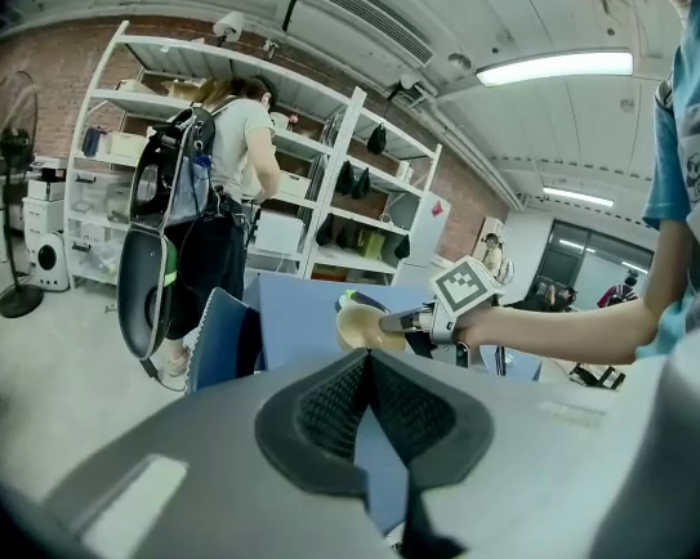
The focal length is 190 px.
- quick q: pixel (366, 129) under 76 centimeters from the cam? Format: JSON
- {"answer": false}
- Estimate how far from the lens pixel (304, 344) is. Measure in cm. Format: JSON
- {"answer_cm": 34.5}
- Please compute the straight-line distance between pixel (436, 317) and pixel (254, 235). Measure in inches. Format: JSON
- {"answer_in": 51.6}
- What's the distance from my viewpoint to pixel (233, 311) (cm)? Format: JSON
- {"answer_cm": 38.4}
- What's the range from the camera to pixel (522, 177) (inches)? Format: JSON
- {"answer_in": 102.5}
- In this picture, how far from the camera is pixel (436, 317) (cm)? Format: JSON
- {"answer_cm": 23.8}
